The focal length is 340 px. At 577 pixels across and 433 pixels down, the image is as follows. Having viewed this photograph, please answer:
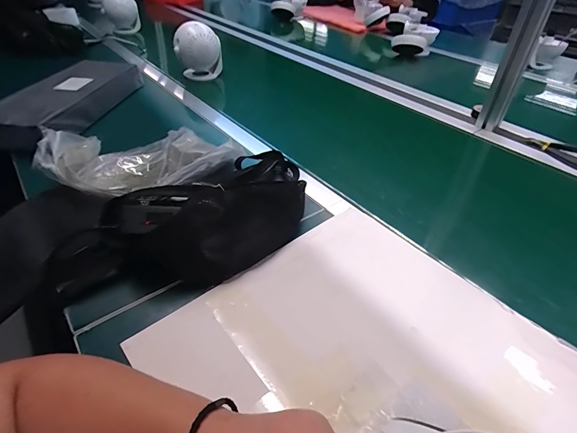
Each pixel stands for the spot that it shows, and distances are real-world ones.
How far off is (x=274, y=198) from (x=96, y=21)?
1.78 metres

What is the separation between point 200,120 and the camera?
0.78 m

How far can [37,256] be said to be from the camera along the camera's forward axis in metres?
0.40

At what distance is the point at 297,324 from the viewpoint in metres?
0.36

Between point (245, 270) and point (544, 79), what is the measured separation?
4.264ft

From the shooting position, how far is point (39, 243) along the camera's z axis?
0.41 m

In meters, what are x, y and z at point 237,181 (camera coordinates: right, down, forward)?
(-0.067, -0.046, 0.450)

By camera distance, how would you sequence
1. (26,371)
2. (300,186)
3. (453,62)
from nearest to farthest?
1. (26,371)
2. (300,186)
3. (453,62)

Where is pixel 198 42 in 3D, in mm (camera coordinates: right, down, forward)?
(-222, -429, 847)

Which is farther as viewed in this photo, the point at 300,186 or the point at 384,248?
the point at 300,186

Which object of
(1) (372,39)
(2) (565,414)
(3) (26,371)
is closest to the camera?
(3) (26,371)

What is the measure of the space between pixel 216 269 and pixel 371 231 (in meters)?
0.21

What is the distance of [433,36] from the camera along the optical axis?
3.764 ft

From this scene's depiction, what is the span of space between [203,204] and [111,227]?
104mm

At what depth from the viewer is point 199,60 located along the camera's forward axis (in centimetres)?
88.6

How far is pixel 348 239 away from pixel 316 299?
4.04 inches

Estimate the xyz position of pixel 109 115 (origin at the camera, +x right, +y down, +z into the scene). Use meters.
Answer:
(-0.393, -0.220, 0.758)

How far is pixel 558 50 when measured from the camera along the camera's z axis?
107.9cm

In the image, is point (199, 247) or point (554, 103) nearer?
point (199, 247)

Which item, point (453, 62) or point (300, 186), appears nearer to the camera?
point (300, 186)

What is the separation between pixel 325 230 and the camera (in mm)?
468

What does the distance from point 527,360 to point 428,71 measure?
107.4cm

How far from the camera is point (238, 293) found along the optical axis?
1.278ft
